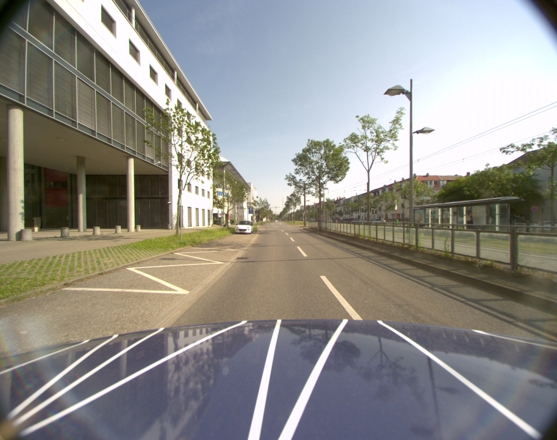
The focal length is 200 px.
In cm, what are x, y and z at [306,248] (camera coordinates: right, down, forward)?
(155, 151, 1121)

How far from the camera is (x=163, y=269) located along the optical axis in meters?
6.63

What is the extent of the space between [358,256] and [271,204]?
5556 cm

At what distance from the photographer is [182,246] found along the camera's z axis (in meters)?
10.6

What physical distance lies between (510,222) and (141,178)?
3705cm

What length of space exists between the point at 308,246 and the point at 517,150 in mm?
14859

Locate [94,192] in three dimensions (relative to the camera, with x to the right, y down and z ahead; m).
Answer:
(-23.93, -3.82, 25.29)

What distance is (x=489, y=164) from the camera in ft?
84.0

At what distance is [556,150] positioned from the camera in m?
11.2

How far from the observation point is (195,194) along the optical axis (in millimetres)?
30323

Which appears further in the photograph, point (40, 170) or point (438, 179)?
point (438, 179)

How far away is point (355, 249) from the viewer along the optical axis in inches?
395

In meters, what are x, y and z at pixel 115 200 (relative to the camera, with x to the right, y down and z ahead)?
(-21.17, -2.77, 25.27)

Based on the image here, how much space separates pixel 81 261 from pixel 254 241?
10404 millimetres

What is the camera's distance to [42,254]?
752 cm

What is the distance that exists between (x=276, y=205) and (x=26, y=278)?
2468 inches

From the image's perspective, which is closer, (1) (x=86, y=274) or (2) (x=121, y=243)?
(1) (x=86, y=274)

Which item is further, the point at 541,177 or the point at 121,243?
the point at 541,177

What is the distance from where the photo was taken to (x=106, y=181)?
25.2 meters

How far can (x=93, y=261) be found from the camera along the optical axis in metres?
6.86

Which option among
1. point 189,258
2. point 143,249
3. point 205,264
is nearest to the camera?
point 205,264

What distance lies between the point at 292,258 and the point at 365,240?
202 inches

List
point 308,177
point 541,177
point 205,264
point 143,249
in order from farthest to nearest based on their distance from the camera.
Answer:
point 541,177 → point 308,177 → point 143,249 → point 205,264
